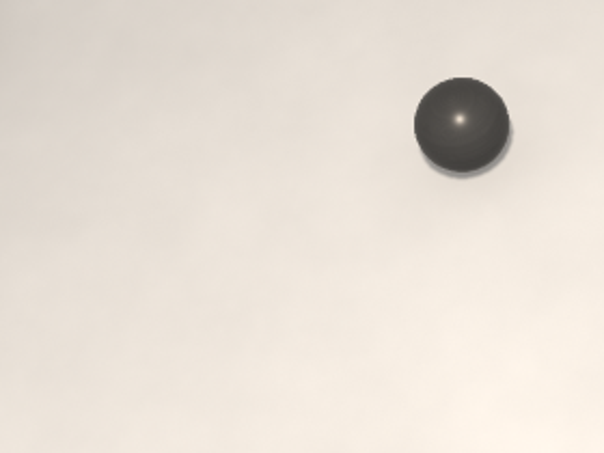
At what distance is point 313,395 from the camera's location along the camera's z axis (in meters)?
0.668

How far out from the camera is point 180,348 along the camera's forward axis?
0.702 meters

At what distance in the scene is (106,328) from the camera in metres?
0.720

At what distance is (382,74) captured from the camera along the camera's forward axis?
750 millimetres
